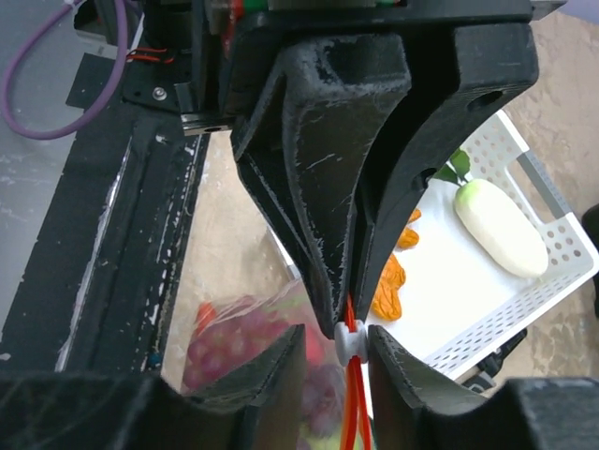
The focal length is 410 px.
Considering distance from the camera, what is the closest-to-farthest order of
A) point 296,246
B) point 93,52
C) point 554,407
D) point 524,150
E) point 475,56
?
point 554,407
point 475,56
point 296,246
point 524,150
point 93,52

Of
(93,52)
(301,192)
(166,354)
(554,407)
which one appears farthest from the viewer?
(93,52)

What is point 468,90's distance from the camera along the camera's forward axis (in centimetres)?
7.6

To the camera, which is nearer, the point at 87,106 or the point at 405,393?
the point at 405,393

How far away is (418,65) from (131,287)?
35.4 centimetres

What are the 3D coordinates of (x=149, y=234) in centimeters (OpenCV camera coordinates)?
(-14.0, 0.9, 39.8)

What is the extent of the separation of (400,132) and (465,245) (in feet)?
1.30

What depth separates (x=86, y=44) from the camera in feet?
1.48

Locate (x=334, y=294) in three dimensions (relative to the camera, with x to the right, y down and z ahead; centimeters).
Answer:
(1.2, 2.4, 13.7)

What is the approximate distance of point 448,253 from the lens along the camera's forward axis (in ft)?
1.46

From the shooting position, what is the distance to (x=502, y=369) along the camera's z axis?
1.358 feet

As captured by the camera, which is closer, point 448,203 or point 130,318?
point 130,318

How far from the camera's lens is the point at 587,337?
0.45m

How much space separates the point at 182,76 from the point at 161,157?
0.317 feet

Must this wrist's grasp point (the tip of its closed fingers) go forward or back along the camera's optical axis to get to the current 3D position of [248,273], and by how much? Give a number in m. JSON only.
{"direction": "forward", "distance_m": 0.260}

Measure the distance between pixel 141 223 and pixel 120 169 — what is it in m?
0.06

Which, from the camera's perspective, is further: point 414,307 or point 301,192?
point 414,307

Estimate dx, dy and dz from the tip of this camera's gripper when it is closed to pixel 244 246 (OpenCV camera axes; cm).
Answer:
(-6.6, -1.7, 26.9)

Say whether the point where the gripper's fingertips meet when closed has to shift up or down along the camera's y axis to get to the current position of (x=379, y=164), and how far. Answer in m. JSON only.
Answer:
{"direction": "up", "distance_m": 0.054}

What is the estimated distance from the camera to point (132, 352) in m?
0.36

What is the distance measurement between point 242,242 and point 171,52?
226mm

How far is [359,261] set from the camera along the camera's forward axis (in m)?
0.13

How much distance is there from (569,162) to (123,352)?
1.945 ft

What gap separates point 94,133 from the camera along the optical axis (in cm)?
41.9

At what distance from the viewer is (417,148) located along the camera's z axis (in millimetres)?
97

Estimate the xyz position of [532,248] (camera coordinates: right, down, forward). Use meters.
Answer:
(0.252, 0.026, 0.416)

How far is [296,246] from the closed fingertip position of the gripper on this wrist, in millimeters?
34
